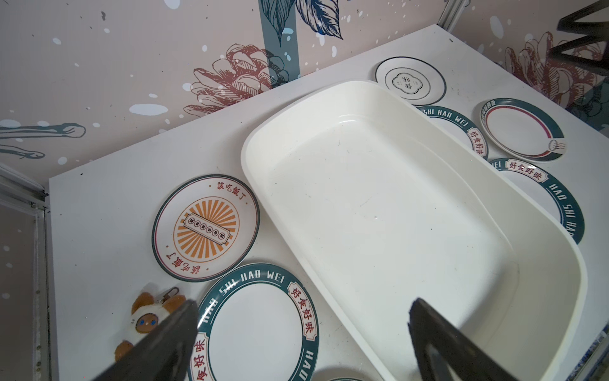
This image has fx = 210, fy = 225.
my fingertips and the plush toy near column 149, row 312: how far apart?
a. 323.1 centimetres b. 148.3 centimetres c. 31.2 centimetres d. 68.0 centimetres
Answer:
c
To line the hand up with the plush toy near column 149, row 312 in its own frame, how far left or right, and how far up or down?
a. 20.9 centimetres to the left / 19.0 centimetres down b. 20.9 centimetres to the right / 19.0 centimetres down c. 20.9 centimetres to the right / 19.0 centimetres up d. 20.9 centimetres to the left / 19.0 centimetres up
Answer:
a
